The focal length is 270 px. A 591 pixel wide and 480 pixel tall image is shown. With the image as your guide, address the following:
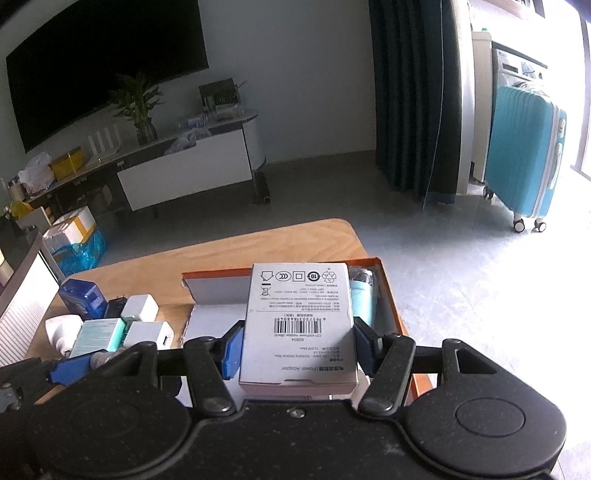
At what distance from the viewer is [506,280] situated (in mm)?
750

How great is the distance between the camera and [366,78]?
1.276 m

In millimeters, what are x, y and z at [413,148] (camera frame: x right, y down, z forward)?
(529, -504, 1106)

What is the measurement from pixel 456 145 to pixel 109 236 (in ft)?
5.961

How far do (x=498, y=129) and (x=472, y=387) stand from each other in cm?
141.8

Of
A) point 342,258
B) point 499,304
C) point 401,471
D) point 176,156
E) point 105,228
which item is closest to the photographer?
point 401,471

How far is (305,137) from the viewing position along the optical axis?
1483mm

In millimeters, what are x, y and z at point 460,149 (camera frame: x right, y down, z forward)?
(687, -462, 950)

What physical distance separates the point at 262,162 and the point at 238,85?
471mm

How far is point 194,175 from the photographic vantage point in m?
1.094

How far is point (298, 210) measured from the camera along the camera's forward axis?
122.4 cm

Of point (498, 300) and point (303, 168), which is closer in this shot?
point (498, 300)

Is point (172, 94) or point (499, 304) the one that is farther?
point (172, 94)

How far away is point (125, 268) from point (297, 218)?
2.765ft

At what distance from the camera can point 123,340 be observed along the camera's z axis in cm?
27.5

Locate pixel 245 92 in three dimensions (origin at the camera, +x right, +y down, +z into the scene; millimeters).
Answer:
(-278, -891, 1261)

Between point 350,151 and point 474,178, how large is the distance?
30.33 inches

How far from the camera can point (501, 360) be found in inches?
21.86

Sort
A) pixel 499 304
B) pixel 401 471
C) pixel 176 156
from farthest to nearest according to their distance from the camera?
pixel 176 156 > pixel 499 304 > pixel 401 471

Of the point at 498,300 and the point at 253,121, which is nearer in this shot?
the point at 498,300

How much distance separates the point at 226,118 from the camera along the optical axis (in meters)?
1.116

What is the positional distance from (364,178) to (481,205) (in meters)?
0.628

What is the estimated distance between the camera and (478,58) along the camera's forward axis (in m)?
0.892
